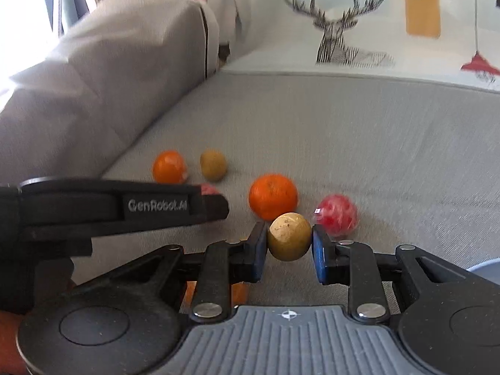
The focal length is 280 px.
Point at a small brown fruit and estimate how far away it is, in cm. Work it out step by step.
Pixel: (213, 162)
Edge pixels: (213, 149), (213, 181)
Apparent size = 181 - 149 = 32 px
True size ≈ 3.0 cm
Distance = focal length · true size / apparent size = 280 · 3.0 / 32 = 26.2 cm
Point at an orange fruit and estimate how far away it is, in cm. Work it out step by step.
Pixel: (273, 197)
Edge pixels: (249, 205), (294, 185)
Apparent size = √((294 - 249)² + (205 - 185)²) = 49 px
True size ≈ 3.8 cm
Distance = focal length · true size / apparent size = 280 · 3.8 / 49 = 21.7 cm
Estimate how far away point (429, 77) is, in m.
0.349
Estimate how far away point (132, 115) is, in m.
0.283
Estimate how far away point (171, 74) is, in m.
0.325
